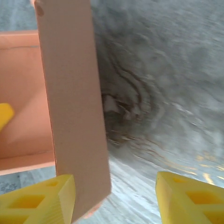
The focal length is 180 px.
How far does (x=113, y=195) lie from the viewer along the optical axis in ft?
0.67

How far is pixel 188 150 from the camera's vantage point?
127mm

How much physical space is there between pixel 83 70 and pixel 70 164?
6.3 cm

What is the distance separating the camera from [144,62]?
0.15m

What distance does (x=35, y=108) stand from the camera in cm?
21.7

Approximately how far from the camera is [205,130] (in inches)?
4.57

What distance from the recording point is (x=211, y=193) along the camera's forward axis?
0.07 m

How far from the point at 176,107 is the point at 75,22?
0.09 meters

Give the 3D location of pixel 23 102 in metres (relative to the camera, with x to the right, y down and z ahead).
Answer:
(-0.104, -0.011, 0.215)

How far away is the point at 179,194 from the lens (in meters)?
0.07

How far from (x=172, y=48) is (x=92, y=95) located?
0.07 m

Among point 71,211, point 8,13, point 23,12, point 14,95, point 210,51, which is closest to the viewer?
point 71,211

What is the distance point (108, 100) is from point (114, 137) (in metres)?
0.04

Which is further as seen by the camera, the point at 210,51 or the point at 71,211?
the point at 210,51

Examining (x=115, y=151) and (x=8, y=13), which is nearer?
(x=115, y=151)

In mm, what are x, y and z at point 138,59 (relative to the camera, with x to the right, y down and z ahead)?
(22, -43, 151)

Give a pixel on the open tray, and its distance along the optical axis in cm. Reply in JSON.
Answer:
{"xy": [15, 88], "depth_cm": 21.3}

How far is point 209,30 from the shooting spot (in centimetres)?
10.6
